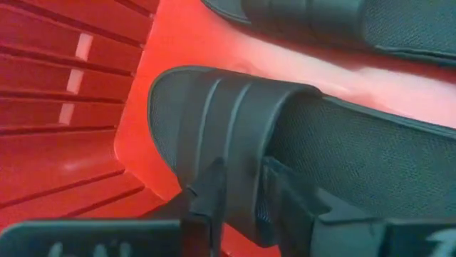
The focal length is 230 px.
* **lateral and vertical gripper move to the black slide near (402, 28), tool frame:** Right by 3.6 inches / up by 2.5 inches.
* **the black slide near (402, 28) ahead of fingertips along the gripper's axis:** 2.0 inches.
